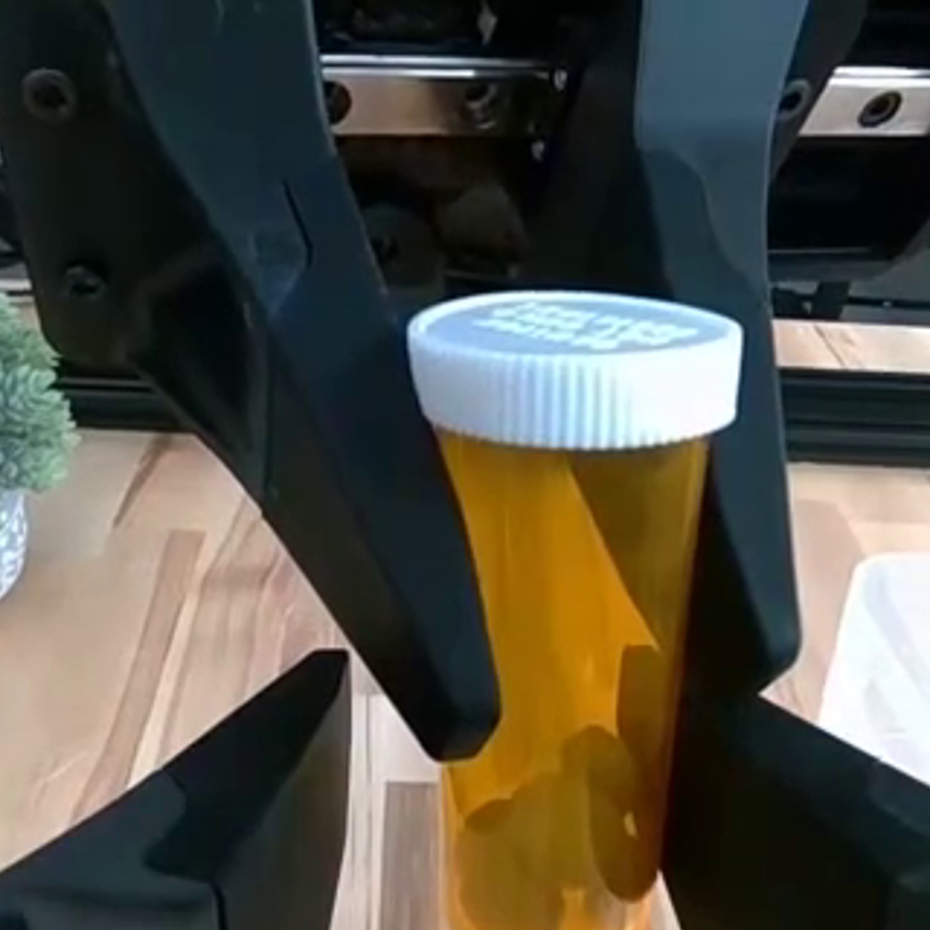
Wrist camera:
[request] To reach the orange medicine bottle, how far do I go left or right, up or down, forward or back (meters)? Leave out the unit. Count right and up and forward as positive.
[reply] +0.001, +0.041, -0.028
